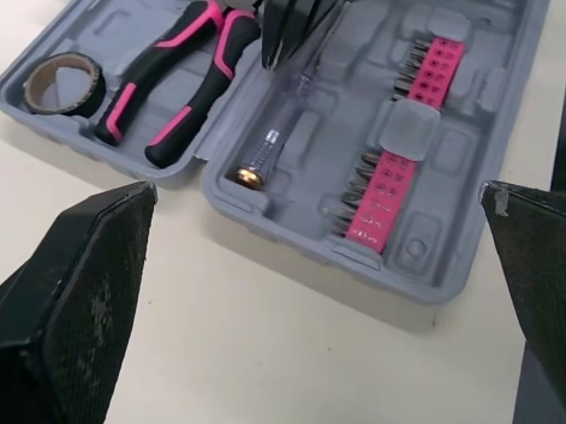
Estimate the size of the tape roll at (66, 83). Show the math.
Physical span ≈ 4.0 cm
Endpoints: (27, 81), (105, 86)
Apparent span = sqrt((105 - 27)^2 + (86 - 81)^2) = 78 px
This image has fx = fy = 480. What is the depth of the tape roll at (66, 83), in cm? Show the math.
Depth = focal length * physical span / apparent span = 480 * 4.0 / 78 = 24.6 cm
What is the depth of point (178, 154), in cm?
22.6
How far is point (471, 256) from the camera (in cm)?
19.2
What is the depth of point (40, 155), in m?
0.237
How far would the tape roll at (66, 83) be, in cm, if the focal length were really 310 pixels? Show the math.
Depth = focal length * physical span / apparent span = 310 * 4.0 / 78 = 15.9 cm
